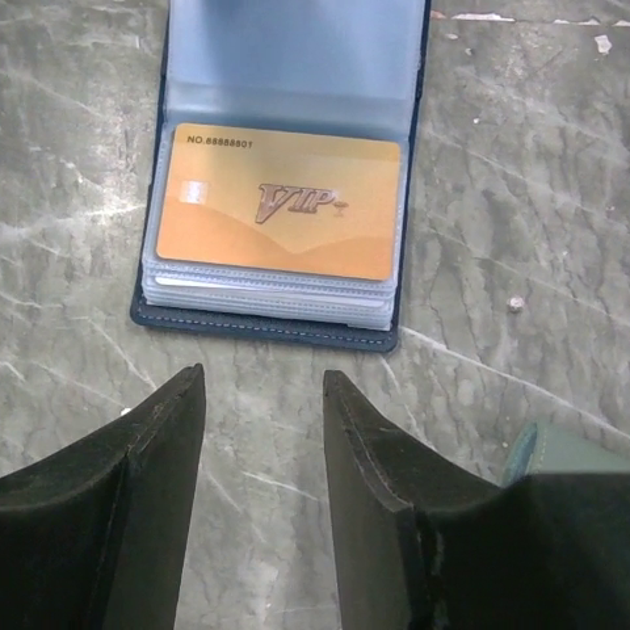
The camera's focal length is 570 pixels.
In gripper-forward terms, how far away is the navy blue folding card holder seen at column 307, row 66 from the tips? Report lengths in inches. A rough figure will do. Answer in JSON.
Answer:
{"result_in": 5}
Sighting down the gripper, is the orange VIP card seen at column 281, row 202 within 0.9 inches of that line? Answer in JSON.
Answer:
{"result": true}
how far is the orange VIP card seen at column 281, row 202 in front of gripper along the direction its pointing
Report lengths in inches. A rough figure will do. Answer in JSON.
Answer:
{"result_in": 3}
